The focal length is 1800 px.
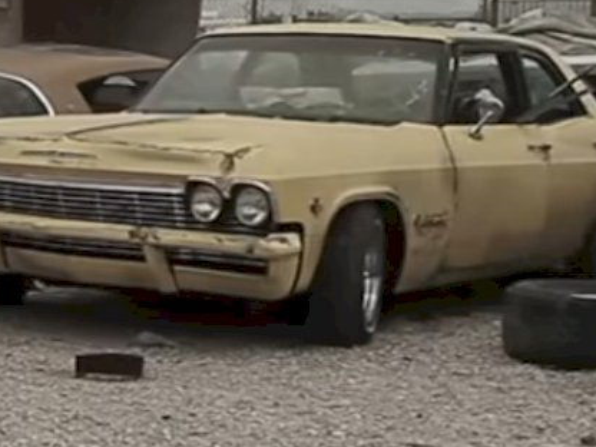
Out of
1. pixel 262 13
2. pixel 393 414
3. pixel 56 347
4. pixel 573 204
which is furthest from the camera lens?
pixel 262 13

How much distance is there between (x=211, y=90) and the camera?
9021 mm

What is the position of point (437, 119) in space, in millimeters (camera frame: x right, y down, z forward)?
(673, -501, 8692)

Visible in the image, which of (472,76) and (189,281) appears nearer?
(189,281)

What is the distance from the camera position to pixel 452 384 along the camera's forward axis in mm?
7310

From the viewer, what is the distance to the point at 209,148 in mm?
7595

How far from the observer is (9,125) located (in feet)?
27.6

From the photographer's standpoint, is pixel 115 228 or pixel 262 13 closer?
pixel 115 228

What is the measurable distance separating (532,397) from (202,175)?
1620 mm

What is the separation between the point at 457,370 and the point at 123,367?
4.80ft

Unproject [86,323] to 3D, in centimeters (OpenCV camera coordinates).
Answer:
(-100, 47, 853)

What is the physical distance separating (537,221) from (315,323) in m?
1.85

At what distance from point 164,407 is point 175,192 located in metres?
1.23

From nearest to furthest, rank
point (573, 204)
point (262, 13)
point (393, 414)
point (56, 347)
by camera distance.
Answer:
point (393, 414) → point (56, 347) → point (573, 204) → point (262, 13)

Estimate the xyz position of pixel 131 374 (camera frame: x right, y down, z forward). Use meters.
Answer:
(-0.66, 0.60, 7.11)

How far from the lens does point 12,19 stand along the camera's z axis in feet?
46.3

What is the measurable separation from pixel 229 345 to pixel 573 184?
2465 millimetres

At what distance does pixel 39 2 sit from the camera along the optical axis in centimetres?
1463

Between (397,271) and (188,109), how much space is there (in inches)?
55.0

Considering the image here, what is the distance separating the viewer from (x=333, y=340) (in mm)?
7920

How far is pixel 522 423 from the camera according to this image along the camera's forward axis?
21.7 feet

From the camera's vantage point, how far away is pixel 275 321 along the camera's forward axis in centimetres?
854

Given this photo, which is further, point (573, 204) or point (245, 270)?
point (573, 204)
